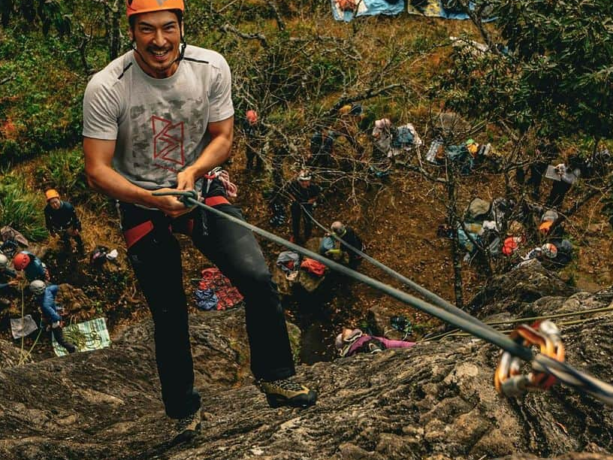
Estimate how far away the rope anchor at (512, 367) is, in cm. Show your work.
Opposite edges: (521, 325), (521, 394)
Physical span ≈ 19.8 cm
Apparent span = 394 - 325 = 69 px
Focal length ≈ 760 px
Distance from the camera = focal length * physical span / apparent span = 760 * 19.8 / 69 = 218.1 cm
